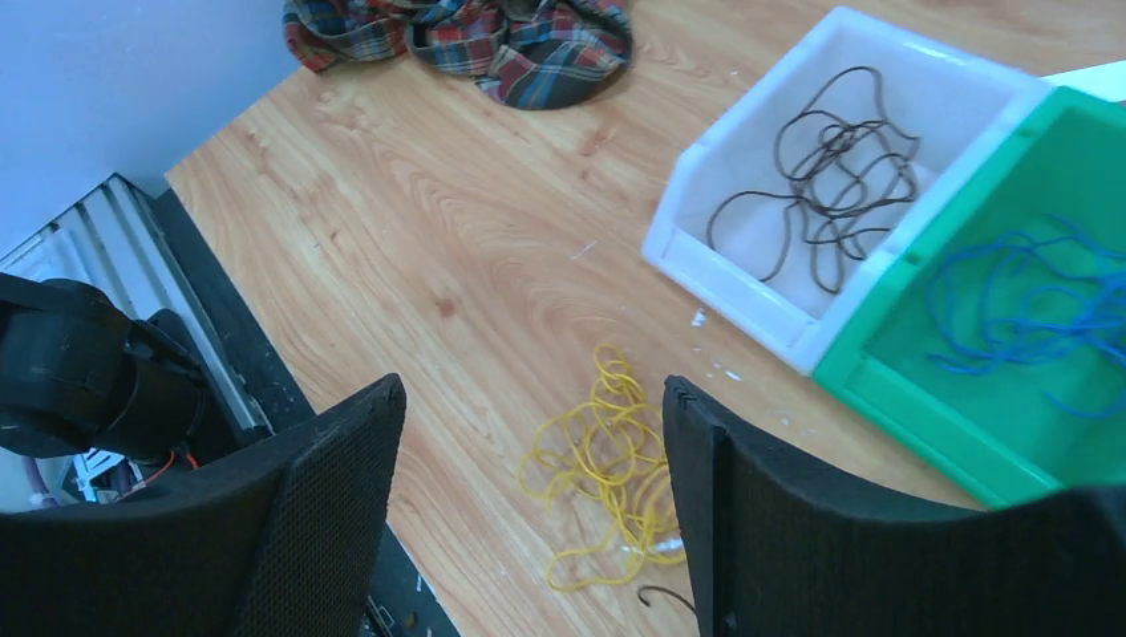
What is the longest dimension of the white plastic bin at (959, 98)?
(1) 18.7 centimetres
(2) 9.2 centimetres
(3) 38.2 centimetres
-> (1) 18.7 centimetres
